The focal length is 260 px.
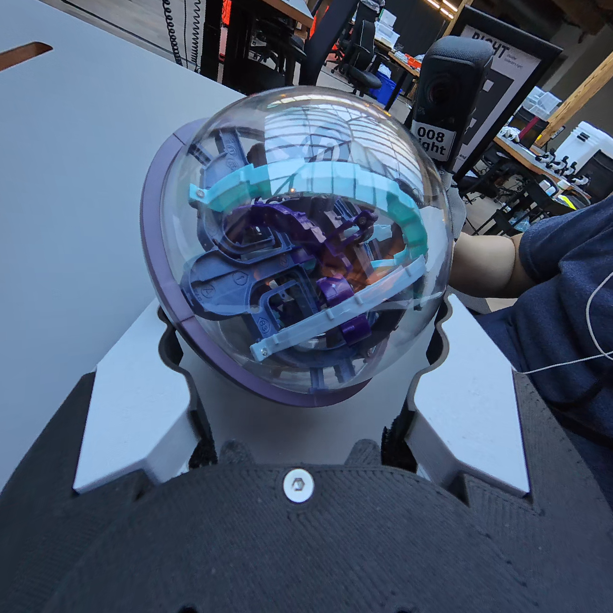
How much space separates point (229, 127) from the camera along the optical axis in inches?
4.13

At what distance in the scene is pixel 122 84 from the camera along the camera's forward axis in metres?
0.365

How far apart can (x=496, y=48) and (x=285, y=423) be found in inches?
37.51

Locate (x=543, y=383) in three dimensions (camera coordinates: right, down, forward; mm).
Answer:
(249, 81, 270)

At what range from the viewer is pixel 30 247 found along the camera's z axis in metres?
0.187

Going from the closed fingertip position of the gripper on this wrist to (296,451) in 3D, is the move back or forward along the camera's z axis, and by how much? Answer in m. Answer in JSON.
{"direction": "forward", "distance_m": 0.024}

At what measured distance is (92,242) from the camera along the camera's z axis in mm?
208

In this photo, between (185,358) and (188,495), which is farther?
(185,358)

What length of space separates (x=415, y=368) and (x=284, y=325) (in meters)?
0.211

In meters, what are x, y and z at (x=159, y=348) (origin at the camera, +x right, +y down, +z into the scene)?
(-0.051, 0.014, 0.089)

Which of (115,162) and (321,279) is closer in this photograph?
(321,279)

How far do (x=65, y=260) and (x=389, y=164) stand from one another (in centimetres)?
23.1

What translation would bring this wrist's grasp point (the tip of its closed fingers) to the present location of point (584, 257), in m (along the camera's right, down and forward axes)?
(0.321, -0.042, 0.144)

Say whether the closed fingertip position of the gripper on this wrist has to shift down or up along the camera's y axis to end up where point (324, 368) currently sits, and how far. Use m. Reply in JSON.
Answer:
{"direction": "down", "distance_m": 0.041}

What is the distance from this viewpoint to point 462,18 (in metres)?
0.625

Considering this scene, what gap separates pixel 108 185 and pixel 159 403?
10.82 inches

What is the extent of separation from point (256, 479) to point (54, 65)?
0.540 metres

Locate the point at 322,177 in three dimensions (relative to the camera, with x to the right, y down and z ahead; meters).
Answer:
(0.006, -0.049, 0.099)

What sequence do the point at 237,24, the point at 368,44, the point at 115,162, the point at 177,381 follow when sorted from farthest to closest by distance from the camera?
the point at 368,44 > the point at 237,24 > the point at 115,162 > the point at 177,381

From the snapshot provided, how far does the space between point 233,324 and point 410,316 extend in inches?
2.95

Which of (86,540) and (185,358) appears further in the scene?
(185,358)

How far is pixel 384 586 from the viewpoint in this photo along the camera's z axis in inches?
1.53

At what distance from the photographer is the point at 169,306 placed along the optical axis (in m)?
0.094

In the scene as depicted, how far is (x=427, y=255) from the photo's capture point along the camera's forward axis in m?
0.108

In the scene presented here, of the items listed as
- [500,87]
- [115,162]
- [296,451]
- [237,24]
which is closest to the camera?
[296,451]

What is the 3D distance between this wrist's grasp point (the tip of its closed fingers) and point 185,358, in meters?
0.106

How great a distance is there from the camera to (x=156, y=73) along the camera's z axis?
42.8 centimetres
